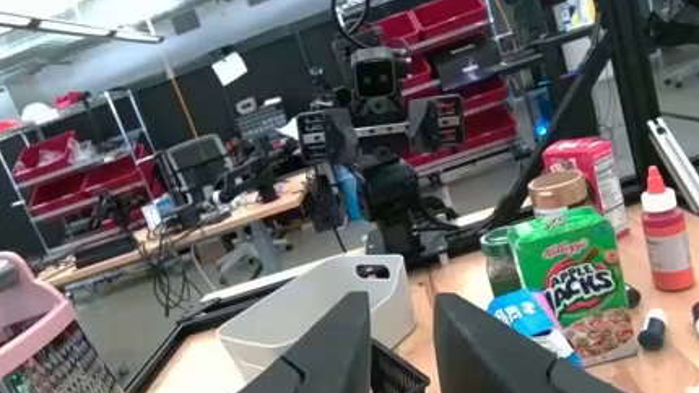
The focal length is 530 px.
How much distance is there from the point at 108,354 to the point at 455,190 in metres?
2.86

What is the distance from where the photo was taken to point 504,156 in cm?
490.0

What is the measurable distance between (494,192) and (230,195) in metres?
2.37

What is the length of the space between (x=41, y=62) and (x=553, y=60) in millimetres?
4283

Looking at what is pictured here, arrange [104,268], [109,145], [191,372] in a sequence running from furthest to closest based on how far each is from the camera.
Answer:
[109,145] → [104,268] → [191,372]

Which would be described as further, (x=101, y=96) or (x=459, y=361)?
(x=101, y=96)

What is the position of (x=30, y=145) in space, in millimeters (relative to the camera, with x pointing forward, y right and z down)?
(4676, -2818, -447)

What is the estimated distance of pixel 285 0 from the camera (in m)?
4.67

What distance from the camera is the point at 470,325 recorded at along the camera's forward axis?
0.280ft

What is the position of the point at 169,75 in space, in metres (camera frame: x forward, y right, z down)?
(4.721, -1.584, -1.062)

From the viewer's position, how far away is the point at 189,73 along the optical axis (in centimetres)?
474.6

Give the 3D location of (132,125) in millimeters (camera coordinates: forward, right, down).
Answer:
(4746, -1934, -625)

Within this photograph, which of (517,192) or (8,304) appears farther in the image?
(517,192)

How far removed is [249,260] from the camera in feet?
13.30

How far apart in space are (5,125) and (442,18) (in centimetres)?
391.7

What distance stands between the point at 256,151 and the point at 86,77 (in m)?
3.21

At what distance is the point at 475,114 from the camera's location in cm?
461.3

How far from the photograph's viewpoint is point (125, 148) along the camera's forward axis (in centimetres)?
434.4

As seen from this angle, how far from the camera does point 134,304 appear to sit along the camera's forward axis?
400.8 centimetres

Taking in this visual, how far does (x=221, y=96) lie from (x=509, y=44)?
8.197 feet

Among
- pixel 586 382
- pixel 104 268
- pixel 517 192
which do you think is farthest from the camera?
pixel 104 268

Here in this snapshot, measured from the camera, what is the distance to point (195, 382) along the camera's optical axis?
25.39 inches

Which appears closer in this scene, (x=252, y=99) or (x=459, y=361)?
(x=459, y=361)
